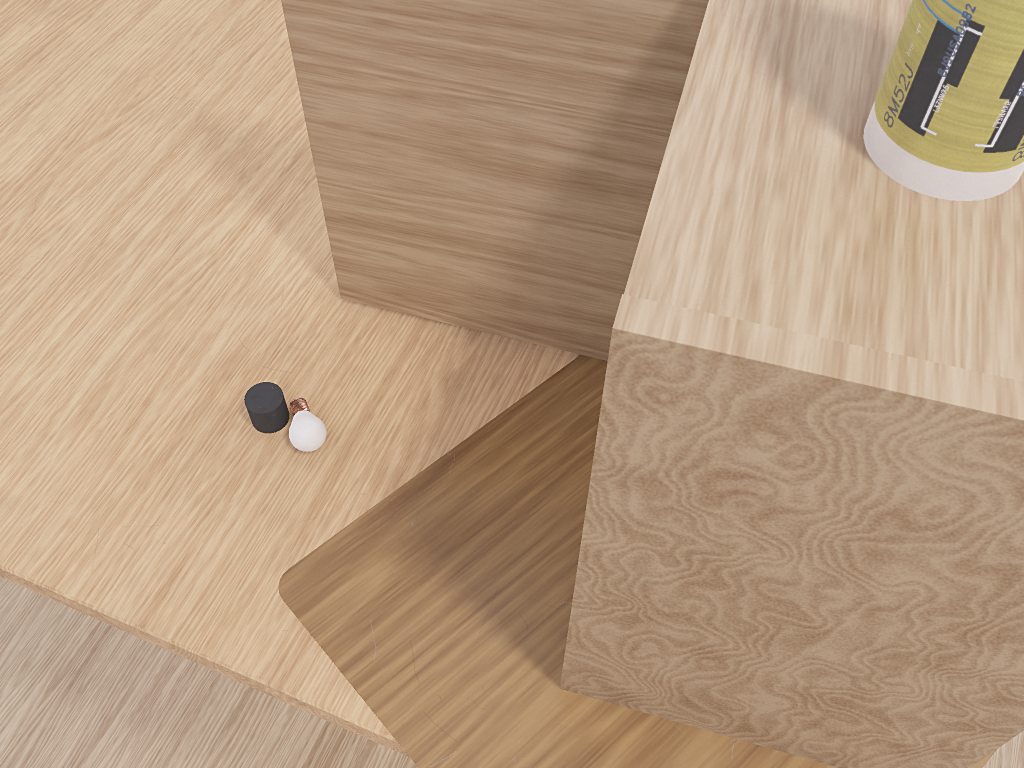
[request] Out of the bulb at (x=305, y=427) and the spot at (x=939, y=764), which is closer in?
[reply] The spot at (x=939, y=764).
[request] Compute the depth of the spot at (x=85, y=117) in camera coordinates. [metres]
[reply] About 1.004 m.
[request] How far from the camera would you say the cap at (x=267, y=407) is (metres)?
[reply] About 0.760 m.
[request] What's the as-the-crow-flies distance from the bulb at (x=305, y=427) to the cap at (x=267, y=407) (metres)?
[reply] About 0.036 m.
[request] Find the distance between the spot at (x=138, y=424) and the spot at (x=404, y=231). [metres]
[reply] About 0.264 m.
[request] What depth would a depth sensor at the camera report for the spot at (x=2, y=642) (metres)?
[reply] About 1.644 m.
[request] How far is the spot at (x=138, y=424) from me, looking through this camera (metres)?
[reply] About 0.784 m.
